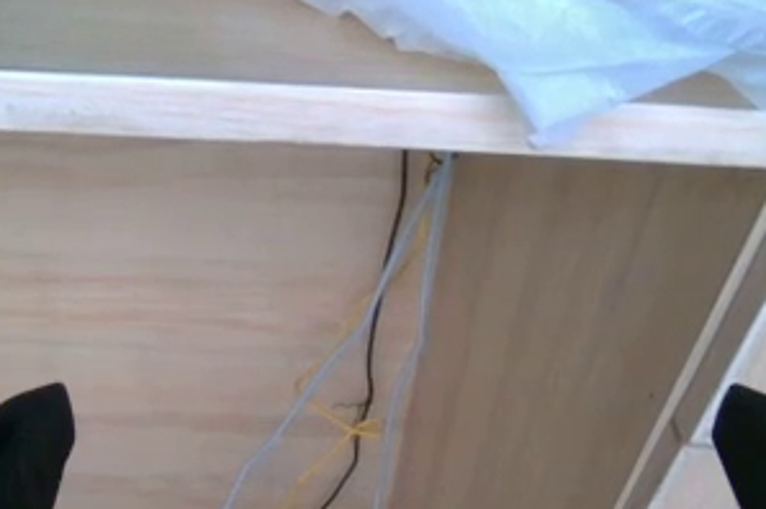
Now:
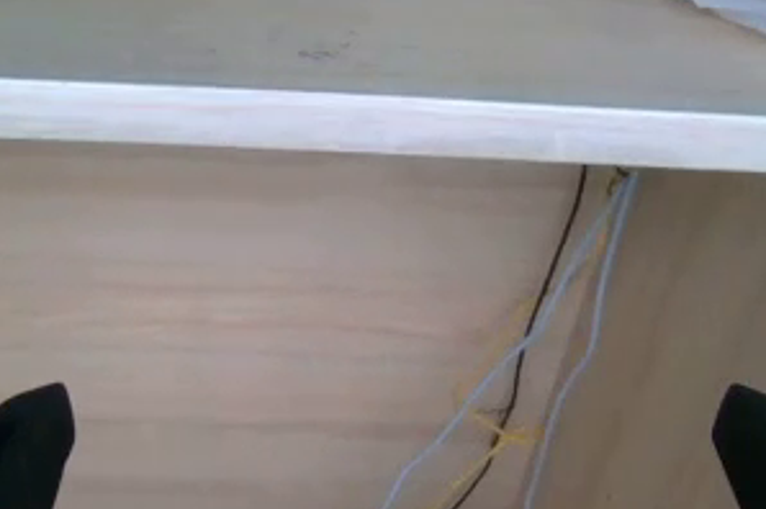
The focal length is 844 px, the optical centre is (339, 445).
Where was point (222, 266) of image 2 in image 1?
[54, 255]
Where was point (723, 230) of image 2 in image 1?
[506, 217]
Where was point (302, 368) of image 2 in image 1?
[152, 360]
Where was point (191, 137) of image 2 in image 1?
out of view
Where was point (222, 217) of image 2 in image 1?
[46, 206]
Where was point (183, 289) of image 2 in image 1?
[18, 279]
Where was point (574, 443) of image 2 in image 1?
[421, 437]
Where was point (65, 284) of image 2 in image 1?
out of view
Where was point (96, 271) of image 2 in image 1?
out of view
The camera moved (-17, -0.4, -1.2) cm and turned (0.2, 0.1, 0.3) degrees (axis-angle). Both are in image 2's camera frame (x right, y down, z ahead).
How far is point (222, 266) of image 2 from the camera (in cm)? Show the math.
Same point in image 1: (54, 255)
Lens distortion: small
With the camera's turn undone = (54, 255) rotated by (-0.2, -0.1, -0.3) degrees = (52, 259)
Disparity in x = 52 - 222 = -170 px
Pixels from centre = 52 - 339 = -287 px
Depth = (focal length × move right - pixels from centre × move ahead) / disparity = (844 × (-17) - (-287) × (-1.2)) / (-170) = (-14348 - 344.4) / (-170) = -14692.4 / (-170) = 86.4 cm
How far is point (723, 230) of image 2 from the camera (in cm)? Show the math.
Same point in image 1: (506, 217)
Lens distortion: small
With the camera's turn undone = (506, 217) rotated by (-0.2, -0.1, -0.3) degrees = (503, 219)
Disparity in x = 503 - 723 = -220 px
Pixels from centre = 503 - 339 = 164 px
Depth = (focal length × move right - pixels from centre × move ahead) / disparity = (844 × (-17) - 164 × (-1.2)) / (-220) = (-14348 - (-196.8)) / (-220) = -14151.2 / (-220) = 64.3 cm
